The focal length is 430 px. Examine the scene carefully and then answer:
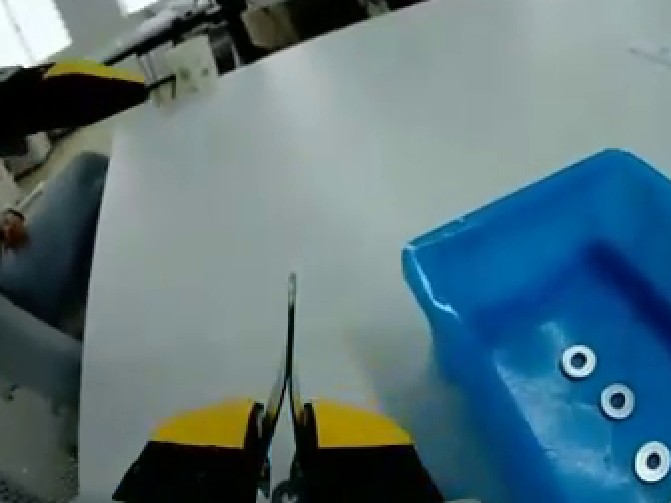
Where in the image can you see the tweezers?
[287, 335]

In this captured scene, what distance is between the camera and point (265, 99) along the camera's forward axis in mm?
480

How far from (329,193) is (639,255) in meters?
0.204

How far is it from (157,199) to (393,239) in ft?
0.755

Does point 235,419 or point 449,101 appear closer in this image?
point 235,419

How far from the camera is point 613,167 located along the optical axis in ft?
0.528

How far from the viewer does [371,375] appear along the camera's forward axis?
181 mm

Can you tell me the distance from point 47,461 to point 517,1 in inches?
31.47

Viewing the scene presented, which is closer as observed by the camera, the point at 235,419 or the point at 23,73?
the point at 235,419

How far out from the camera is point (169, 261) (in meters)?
0.281

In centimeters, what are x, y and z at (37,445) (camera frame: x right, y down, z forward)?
(-15.9, 11.7, 17.4)

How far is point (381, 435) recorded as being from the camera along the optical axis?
91mm

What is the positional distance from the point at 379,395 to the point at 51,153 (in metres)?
4.218

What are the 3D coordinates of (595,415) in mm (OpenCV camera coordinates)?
(102, 67, 133)

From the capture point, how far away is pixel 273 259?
25.6 centimetres

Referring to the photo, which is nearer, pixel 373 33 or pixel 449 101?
pixel 449 101

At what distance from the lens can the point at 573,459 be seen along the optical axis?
125mm

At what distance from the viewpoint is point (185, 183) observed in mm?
366
